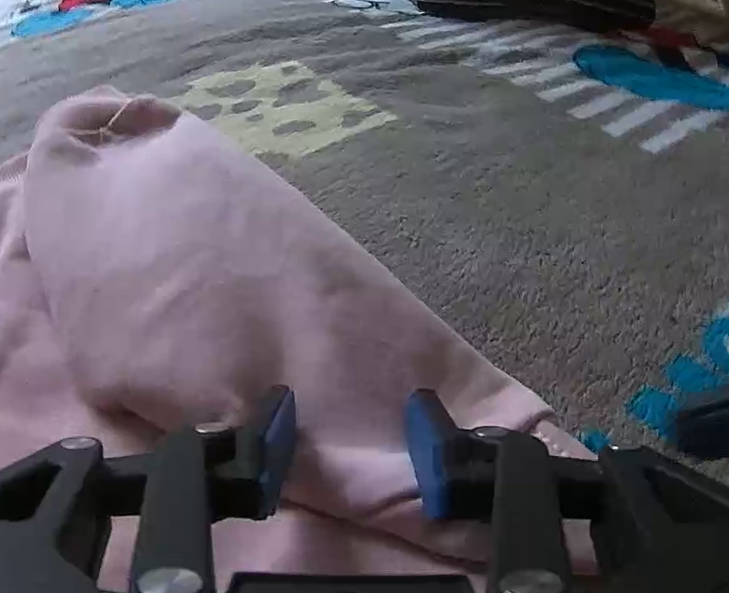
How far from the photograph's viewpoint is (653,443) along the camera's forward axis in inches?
6.11

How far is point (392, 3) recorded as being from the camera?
458 millimetres

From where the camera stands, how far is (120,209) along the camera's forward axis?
0.20 m

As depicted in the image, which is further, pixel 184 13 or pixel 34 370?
pixel 184 13

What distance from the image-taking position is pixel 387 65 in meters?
0.35

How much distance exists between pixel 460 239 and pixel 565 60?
0.675ft

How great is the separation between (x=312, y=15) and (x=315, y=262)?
0.32 m

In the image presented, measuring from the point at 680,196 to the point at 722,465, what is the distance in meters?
0.13

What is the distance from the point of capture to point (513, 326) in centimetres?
19.1

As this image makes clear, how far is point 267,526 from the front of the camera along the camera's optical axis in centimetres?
13.5

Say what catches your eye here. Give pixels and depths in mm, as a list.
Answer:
- pink sweatshirt (153,294): 175 mm

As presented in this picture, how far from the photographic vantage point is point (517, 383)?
162mm

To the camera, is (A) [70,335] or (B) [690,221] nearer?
(A) [70,335]

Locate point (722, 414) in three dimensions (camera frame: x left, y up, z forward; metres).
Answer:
(-0.065, -0.022, 0.097)

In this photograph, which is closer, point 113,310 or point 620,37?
point 113,310

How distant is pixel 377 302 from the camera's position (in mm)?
176

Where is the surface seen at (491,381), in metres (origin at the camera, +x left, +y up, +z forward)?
(-0.034, -0.023, 0.162)

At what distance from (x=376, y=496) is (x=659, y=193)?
0.19m
